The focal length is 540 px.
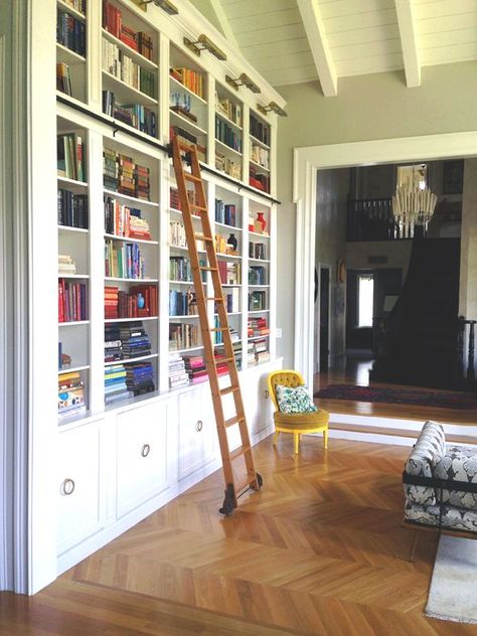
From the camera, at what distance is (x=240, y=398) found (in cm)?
460

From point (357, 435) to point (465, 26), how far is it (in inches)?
176

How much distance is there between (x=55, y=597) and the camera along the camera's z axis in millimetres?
2906

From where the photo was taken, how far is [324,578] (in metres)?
3.15

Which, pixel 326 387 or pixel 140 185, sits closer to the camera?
pixel 140 185

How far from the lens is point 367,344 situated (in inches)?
606

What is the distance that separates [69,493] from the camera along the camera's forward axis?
3.26 meters

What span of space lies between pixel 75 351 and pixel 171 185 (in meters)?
1.69

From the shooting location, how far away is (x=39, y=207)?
291cm

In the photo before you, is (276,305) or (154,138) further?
(276,305)

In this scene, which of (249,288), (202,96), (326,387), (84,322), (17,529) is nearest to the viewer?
(17,529)

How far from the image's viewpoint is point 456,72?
231 inches

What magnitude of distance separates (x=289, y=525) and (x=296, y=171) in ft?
14.0

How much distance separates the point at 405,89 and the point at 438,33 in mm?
629

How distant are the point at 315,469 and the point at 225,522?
146cm

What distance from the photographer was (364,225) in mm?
13445

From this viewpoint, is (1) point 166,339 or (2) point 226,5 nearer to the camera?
(1) point 166,339

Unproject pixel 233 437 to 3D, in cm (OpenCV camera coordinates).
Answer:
(-5, 123, 555)

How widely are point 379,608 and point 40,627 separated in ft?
5.66

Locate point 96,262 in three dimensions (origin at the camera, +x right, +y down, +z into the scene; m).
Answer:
(-0.94, -0.37, 3.55)

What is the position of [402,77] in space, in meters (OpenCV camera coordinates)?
(1.84, -2.70, 6.07)

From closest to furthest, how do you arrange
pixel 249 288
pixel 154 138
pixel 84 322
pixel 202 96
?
pixel 84 322 < pixel 154 138 < pixel 202 96 < pixel 249 288

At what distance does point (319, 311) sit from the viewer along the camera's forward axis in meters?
11.2
